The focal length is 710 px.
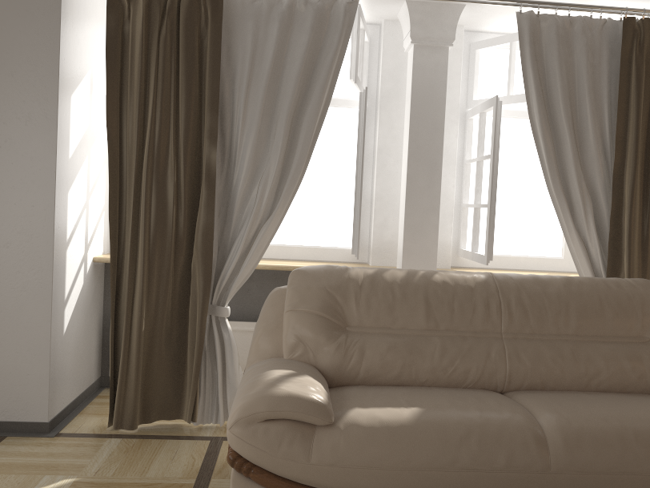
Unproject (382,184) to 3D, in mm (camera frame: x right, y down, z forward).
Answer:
(352, -364, 4346)

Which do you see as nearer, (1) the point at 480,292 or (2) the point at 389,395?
(2) the point at 389,395

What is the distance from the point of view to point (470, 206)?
4.23 m

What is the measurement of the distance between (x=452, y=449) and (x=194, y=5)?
2417mm

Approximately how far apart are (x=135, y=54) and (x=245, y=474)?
7.00ft

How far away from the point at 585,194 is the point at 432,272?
113 centimetres

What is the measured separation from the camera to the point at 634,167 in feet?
11.6

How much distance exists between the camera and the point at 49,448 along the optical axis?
10.7 feet

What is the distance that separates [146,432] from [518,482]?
1965 millimetres

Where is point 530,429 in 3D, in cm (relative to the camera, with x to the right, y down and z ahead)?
(69, 62, 235)

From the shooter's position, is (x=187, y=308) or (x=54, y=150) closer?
(x=54, y=150)

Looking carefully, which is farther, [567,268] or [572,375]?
[567,268]

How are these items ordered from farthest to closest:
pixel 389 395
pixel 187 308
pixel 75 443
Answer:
pixel 187 308 > pixel 75 443 > pixel 389 395

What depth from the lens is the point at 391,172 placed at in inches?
171

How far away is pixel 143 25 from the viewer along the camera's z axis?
3453mm

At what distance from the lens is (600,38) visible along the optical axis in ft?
11.9

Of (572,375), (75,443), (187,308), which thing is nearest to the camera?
(572,375)

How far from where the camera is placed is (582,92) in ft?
11.9

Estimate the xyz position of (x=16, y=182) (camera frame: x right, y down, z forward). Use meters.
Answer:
(-1.44, -0.29, 3.38)

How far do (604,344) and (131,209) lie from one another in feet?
7.43

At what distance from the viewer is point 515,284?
3.02 meters

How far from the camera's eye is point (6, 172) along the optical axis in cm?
338

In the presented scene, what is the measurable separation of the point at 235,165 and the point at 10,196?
105 cm
